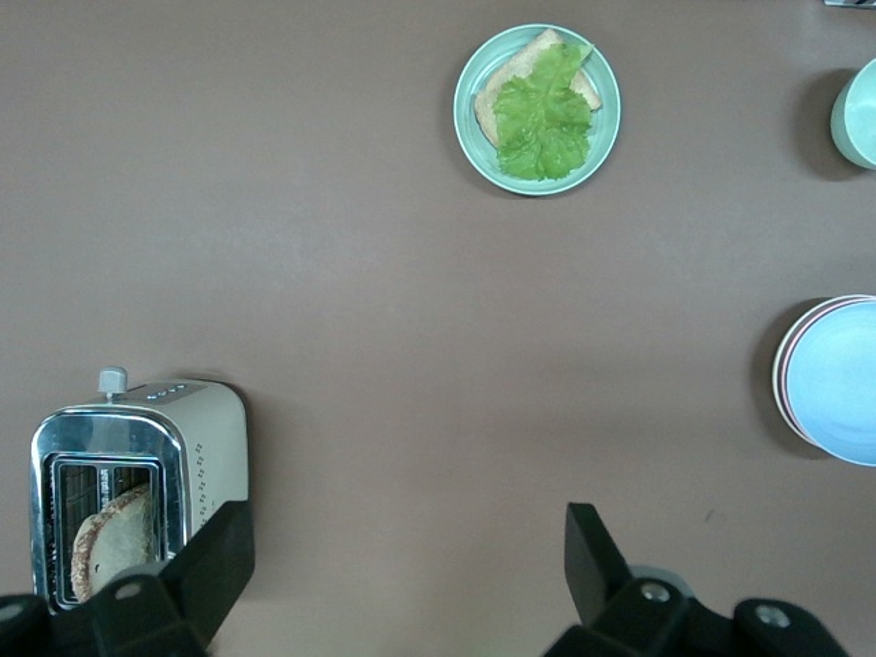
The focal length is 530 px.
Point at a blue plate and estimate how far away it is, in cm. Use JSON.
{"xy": [831, 363], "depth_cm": 66.6}
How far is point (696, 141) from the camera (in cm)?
65.8
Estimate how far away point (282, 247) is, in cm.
66.7
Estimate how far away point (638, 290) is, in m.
0.672
